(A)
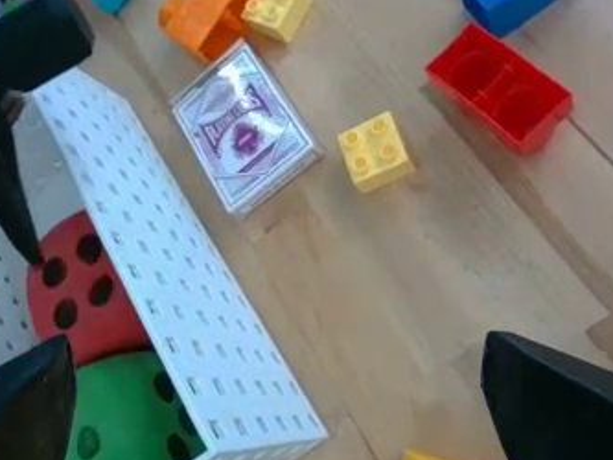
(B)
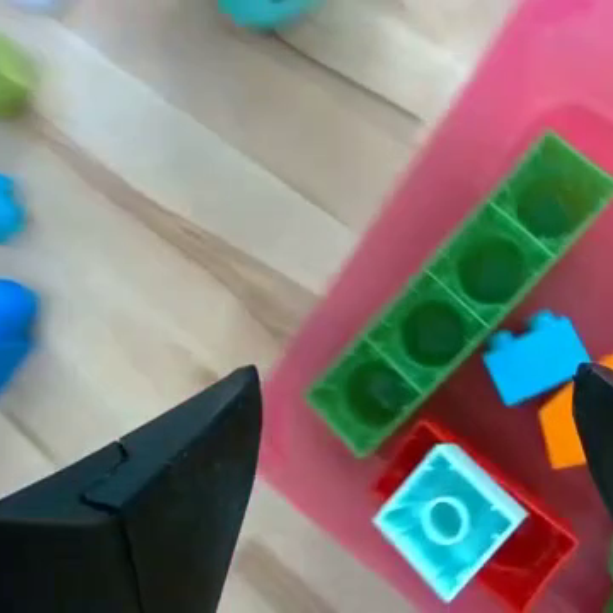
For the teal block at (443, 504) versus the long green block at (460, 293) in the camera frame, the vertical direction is down.
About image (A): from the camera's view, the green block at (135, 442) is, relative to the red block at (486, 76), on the left.
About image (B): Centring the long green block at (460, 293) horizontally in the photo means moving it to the left.
